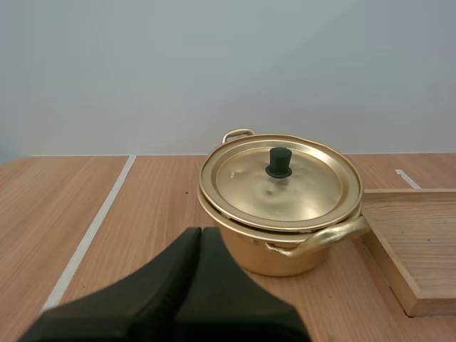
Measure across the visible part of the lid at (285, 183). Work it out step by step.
Real size ≈ 16.6 cm
Edge pixels: (200, 174), (362, 192)
Apparent size = sqrt((362 - 200)^2 + (192 - 174)^2) = 163 px
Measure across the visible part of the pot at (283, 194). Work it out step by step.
Real size ≈ 18.4 cm
Edge pixels: (243, 129), (323, 260)
Apparent size = sqrt((323 - 243)^2 + (260 - 129)^2) = 153 px
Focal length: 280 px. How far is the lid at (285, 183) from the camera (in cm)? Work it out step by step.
Distance = focal length * real size / apparent size = 280 * 16.6 / 163 = 28.5 cm
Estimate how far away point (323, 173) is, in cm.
30.5
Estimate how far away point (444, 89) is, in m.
0.451
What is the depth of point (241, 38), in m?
0.402
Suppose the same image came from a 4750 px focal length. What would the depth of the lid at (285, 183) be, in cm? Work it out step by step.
Distance = focal length * real size / apparent size = 4750 * 16.6 / 163 = 483.7 cm
